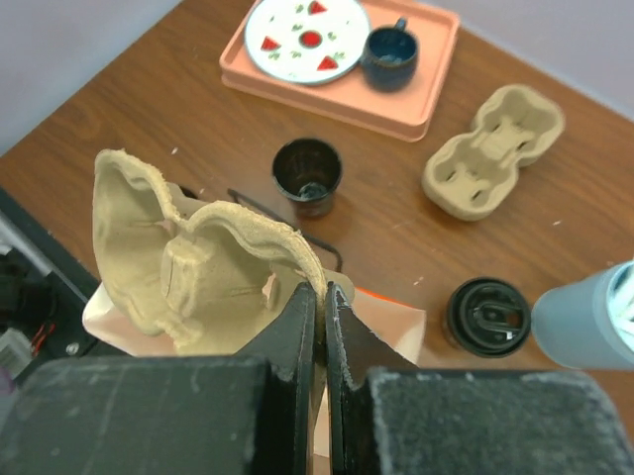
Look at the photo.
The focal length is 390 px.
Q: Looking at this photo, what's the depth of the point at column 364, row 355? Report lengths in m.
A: 0.080 meters
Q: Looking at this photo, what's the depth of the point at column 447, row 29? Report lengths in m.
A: 0.642 meters
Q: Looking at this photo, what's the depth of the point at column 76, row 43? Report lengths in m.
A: 0.642 meters
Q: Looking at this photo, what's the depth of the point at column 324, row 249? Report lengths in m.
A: 0.556 meters
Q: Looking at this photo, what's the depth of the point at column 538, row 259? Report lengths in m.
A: 0.538 meters
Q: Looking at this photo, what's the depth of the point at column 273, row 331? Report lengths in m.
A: 0.095 meters
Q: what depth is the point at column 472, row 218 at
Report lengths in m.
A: 0.511 meters
